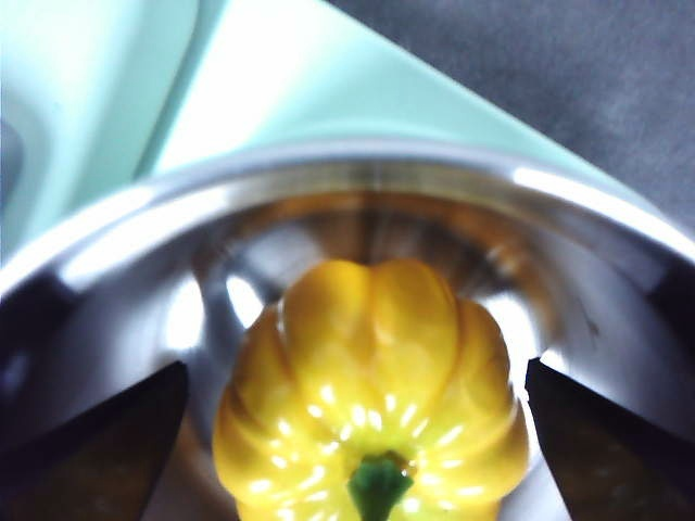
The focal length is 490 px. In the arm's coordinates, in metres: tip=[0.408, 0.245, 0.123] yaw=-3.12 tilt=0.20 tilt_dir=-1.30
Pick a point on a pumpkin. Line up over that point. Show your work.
Pumpkin: pixel (375, 407)
Where the gripper would land: (360, 376)
Offset right in the picture ≈ 0.003 m
Offset up in the picture ≈ 0.005 m, after correcting for the viewing angle (in raw pixels, the point is below the landing spot)
Picture right, in the arm's axes = (cos(yaw), sin(yaw)) = (cos(-3.12), sin(-3.12)) = (-1.000, -0.022)
Picture up, in the arm's axes = (-sin(yaw), cos(yaw)) = (0.022, -1.000)
Move = offset right * picture right + offset up * picture up = 0.003 * (-1.000, -0.022) + 0.005 * (0.022, -1.000) = (-0.003, -0.005) m
Target = tip + move = (0.408, 0.245) + (-0.003, -0.005) = (0.405, 0.240) m
Length of the move = sqrt((-0.003)^2 + (-0.005)^2) = 0.006 m
Lined up before the move (within 0.02 m)? 0.006 < 0.02, so yes
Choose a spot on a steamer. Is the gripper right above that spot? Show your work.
Steamer: pixel (358, 207)
Where the gripper would land: (360, 376)
Offset right in the picture ≈ -0.003 m
Offset up in the picture ≈ 0.039 m
Picture right, in the arm's axes = (cos(yaw), sin(yaw)) = (cos(-3.12), sin(-3.12)) = (-1.000, -0.022)
Picture up, in the arm's axes = (-sin(yaw), cos(yaw)) = (0.022, -1.000)
Move = offset right * picture right + offset up * picture up = -0.003 * (-1.000, -0.022) + 0.039 * (0.022, -1.000) = (0.004, -0.039) m
Target = tip + move = (0.408, 0.245) + (0.004, -0.039) = (0.412, 0.206) m
Length of the move = sqrt(0.004^2 + (-0.039)^2) = 0.039 m
Lined up (within 0.02 m)? 0.039 >= 0.02, so no
